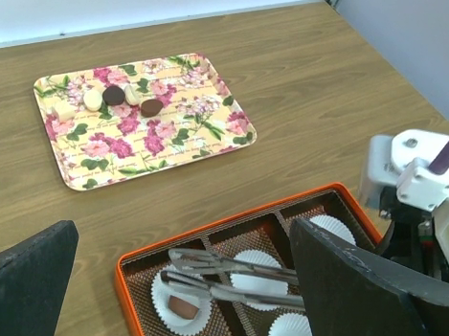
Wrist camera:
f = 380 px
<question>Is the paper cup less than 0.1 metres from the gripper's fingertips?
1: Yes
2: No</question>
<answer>2</answer>
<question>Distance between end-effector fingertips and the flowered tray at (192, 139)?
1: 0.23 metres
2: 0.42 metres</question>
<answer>2</answer>
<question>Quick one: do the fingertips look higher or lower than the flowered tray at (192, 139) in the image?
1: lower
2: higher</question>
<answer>1</answer>
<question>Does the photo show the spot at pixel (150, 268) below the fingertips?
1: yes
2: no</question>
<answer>1</answer>
